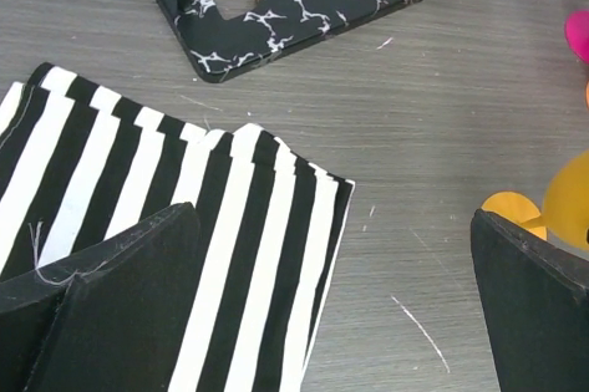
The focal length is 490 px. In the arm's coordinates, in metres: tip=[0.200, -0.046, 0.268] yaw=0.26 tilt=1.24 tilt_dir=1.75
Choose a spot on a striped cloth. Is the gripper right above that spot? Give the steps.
Striped cloth: pixel (72, 163)
Spot straight below the gripper: (255, 287)
Error right in the image ~ -0.145 m
Error up in the image ~ 0.085 m
Image right, in the arm's axes = (cos(yaw), sin(yaw)) = (cos(0.26), sin(0.26)) = (0.966, 0.257)
Image up, in the arm's axes = (-sin(yaw), cos(yaw)) = (-0.257, 0.966)
Move = error right * image right + error up * image up = -0.145 * (0.966, 0.257) + 0.085 * (-0.257, 0.966) = (-0.162, 0.045) m
Target = tip + move = (0.200, -0.046) + (-0.162, 0.045) = (0.038, -0.001) m
Length of the move = sqrt((-0.162)**2 + 0.045**2) = 0.168 m
Lined up (within 0.02 m)? 0.168 >= 0.02, so no
